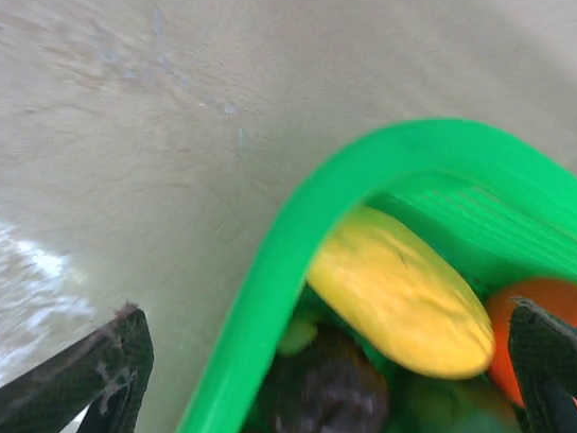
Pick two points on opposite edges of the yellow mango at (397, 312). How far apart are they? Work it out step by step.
True span ≈ 5.0 cm
Opposite edges: (371, 343), (443, 260)
Span in the image = √((443 − 371)² + (343 − 260)²) = 110 px
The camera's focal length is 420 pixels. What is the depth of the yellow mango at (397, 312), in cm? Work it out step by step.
Distance from the camera = focal length × true span / span in the image = 420 × 5.0 / 110 = 19.1 cm
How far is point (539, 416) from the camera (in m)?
0.082
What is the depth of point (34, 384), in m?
0.062
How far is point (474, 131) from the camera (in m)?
0.133
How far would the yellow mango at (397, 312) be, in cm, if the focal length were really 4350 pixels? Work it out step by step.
Distance from the camera = focal length × true span / span in the image = 4350 × 5.0 / 110 = 197.7 cm
